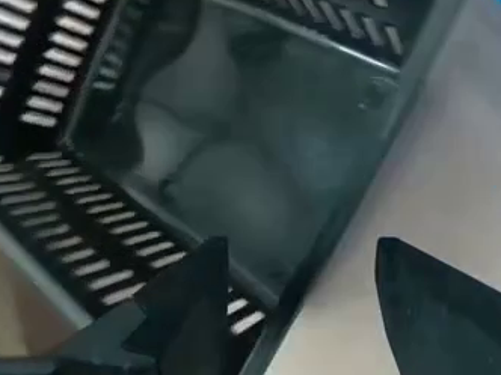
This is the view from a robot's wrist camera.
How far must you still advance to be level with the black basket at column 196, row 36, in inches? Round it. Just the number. 3
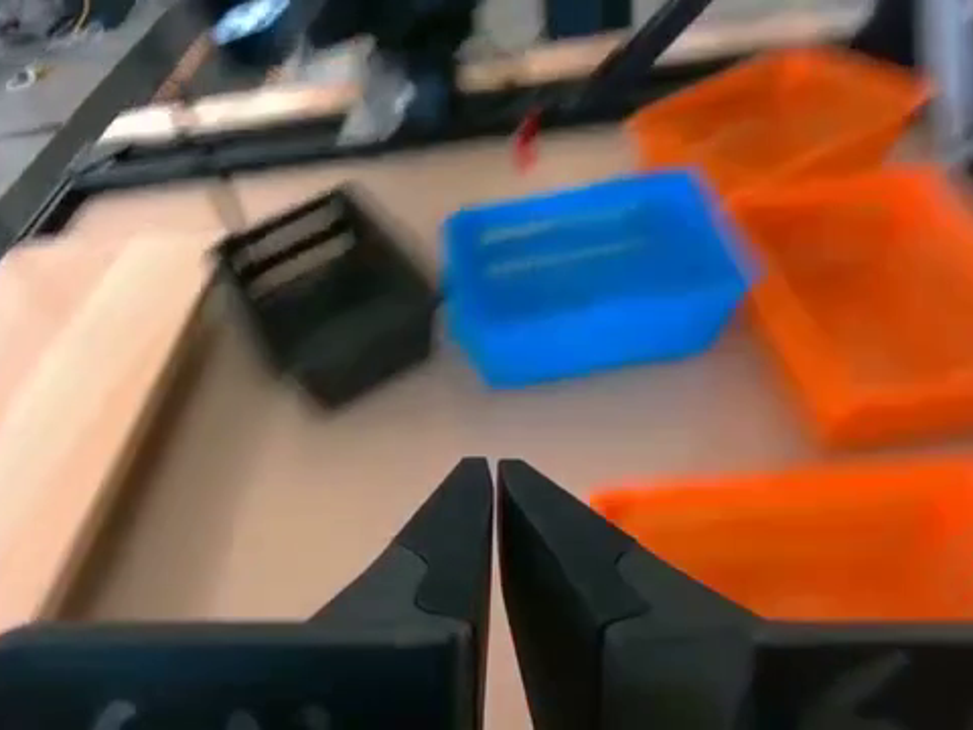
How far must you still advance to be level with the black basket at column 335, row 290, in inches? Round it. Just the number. 14
